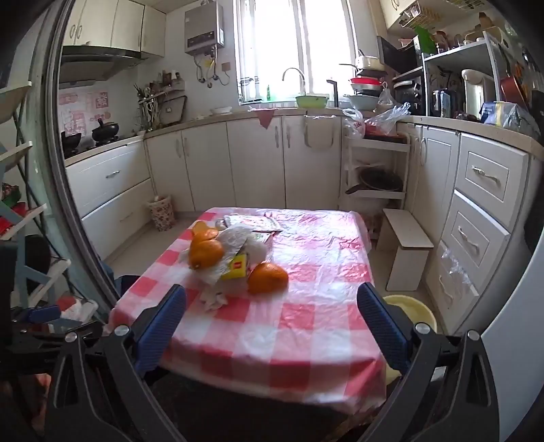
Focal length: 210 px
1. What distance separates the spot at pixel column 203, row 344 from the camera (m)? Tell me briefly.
Roughly 0.25 metres.
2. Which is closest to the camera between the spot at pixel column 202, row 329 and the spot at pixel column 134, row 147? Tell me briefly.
That's the spot at pixel column 202, row 329.
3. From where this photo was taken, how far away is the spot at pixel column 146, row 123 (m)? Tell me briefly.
It's about 1.50 metres away.
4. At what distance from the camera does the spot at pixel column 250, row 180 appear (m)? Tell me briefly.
It's about 1.35 metres away.
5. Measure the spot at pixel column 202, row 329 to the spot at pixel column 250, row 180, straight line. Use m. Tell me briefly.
About 1.18 metres apart.
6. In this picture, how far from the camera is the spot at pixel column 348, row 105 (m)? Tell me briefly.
Approximately 1.13 metres.
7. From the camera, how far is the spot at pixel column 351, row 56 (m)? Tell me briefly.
I'd say 1.24 metres.
